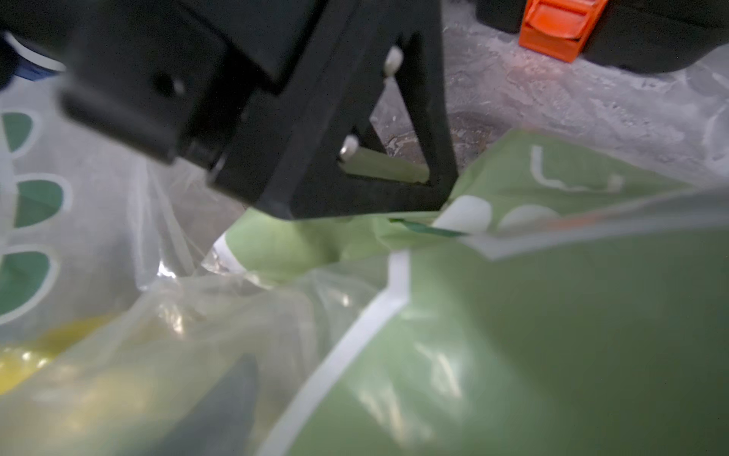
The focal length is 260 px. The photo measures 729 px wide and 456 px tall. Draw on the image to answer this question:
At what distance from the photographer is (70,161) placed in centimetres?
26.8

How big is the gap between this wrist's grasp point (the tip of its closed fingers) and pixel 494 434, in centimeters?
5.0

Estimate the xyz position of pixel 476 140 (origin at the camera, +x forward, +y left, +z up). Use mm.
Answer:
(168, -81, 51)

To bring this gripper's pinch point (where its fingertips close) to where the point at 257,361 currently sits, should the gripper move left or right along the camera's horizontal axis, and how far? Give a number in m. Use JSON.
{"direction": "left", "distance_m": 0.035}

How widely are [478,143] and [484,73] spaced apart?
2.13 inches

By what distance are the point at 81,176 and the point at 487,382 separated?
0.374 meters

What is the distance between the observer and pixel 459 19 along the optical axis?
0.661ft

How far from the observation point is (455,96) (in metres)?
0.181

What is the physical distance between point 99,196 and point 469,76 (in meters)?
0.339

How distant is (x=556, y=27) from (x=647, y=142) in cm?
8.0

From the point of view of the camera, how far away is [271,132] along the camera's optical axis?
0.057m

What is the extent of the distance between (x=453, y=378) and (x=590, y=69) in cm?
20.9

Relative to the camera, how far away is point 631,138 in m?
0.147

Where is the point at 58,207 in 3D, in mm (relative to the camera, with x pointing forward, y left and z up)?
(250, 290, 14)

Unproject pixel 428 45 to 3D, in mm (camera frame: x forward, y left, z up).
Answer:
(72, -21, 47)

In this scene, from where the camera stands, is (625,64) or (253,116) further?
(625,64)

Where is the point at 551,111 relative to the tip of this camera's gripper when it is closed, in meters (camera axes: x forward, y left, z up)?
(0.067, -0.126, 0.117)

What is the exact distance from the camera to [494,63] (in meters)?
0.182

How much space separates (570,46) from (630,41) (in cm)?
2.7

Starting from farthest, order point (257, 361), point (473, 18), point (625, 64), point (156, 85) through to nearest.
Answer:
point (473, 18), point (625, 64), point (257, 361), point (156, 85)

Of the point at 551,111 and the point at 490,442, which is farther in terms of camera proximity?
the point at 551,111

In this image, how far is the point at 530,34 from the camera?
0.540 feet

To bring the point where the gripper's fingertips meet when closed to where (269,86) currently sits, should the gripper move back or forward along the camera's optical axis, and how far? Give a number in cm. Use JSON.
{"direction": "back", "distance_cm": 4.0}

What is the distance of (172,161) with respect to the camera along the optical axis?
5.2cm

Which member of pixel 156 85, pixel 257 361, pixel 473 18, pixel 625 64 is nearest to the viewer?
pixel 156 85

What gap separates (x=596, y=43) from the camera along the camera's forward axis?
0.152 meters
